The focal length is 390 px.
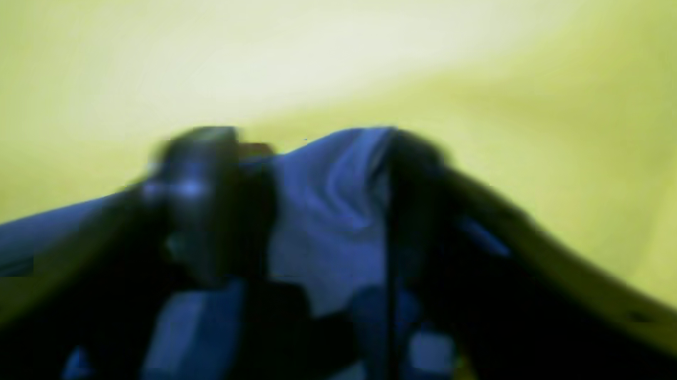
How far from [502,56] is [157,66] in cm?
12.0

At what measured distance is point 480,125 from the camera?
13.4 cm

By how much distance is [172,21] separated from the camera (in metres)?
0.134

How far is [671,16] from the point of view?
0.433 ft

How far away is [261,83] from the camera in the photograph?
0.134m

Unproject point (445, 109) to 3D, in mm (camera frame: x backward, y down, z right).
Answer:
(-134, -27, 36)

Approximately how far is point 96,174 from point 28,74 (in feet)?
0.156

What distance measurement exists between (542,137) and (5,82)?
19.5 cm

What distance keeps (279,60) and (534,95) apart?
8.6cm

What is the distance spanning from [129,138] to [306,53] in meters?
0.071

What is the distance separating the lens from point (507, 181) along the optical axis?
13.4cm

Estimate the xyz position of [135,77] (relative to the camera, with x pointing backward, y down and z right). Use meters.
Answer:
(-0.135, -0.041, -0.074)

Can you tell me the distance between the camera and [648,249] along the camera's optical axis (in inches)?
5.25

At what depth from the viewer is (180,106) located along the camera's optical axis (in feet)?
0.442

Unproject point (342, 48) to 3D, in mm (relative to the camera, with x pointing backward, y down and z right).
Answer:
(-133, -49, 1)

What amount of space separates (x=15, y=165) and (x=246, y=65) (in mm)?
95

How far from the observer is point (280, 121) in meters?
0.134

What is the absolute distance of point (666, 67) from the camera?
13.2 centimetres
